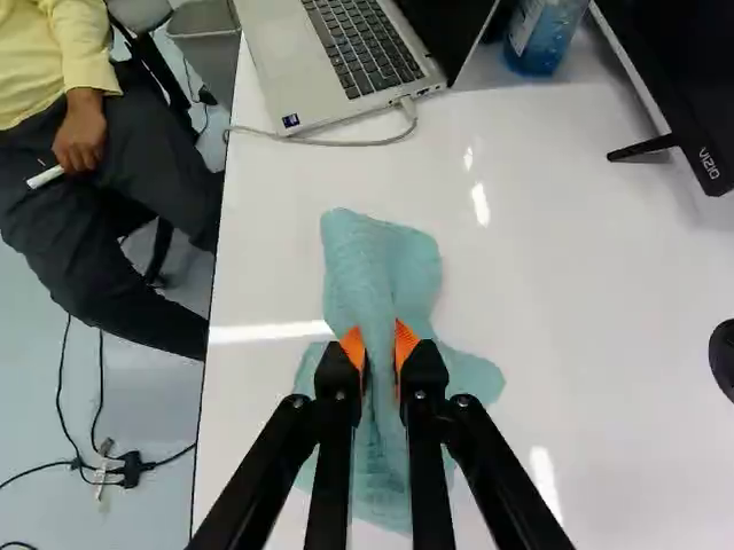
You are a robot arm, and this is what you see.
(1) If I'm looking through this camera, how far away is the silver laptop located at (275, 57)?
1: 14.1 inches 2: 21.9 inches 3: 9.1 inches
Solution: 1
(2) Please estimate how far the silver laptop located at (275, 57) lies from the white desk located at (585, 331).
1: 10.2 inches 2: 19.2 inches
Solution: 2
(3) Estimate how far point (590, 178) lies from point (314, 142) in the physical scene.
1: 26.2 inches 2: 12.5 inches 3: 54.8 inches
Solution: 2
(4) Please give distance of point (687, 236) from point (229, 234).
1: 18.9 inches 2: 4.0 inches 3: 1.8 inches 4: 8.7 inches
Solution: 1
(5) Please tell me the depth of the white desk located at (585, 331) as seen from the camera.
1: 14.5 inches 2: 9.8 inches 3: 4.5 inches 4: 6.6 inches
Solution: 2
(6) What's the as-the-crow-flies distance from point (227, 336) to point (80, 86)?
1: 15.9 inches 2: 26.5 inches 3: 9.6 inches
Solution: 2
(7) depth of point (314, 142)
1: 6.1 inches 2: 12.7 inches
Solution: 2
